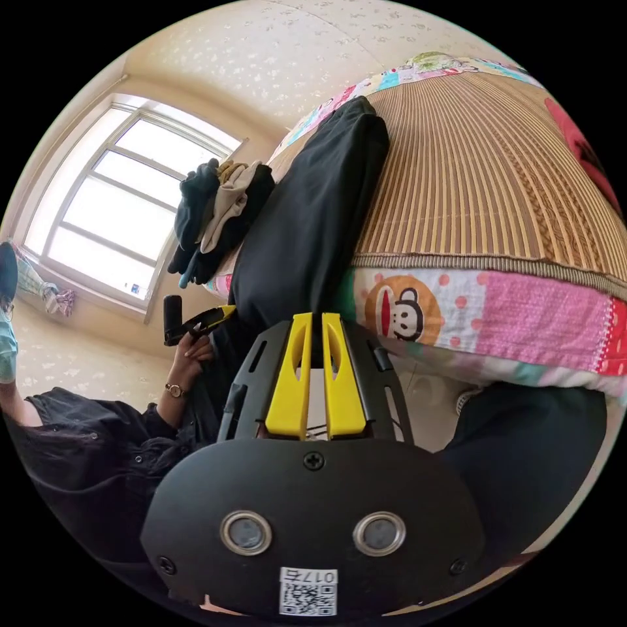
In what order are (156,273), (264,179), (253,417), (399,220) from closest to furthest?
(253,417) < (399,220) < (264,179) < (156,273)

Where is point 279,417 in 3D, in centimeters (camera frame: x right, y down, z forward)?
(-1.3, 3.6, 6.1)

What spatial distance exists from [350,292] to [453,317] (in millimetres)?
104

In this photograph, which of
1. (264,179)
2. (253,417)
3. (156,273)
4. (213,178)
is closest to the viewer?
(253,417)

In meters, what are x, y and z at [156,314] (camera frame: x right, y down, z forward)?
(-1.334, -0.044, 1.199)

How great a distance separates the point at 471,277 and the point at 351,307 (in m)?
0.120

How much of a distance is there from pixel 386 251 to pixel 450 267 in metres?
0.062

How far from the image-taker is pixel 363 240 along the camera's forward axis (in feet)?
0.601

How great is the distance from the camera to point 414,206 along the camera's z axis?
151 mm

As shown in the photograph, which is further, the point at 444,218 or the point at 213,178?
the point at 213,178

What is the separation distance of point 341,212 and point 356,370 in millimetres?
173

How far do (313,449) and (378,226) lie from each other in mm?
199

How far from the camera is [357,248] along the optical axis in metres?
0.184

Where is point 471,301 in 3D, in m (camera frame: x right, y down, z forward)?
(0.115, -0.013, 0.105)

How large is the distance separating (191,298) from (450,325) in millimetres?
1741

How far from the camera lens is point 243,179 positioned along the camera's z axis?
1.606ft

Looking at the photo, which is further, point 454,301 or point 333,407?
point 454,301

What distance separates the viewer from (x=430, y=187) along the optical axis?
0.142 m

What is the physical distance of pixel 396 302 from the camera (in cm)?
15.8

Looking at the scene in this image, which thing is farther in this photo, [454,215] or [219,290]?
[219,290]

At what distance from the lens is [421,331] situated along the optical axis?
5.76 inches

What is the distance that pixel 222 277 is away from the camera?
1.841 feet

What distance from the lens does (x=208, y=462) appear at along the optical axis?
0.040 meters
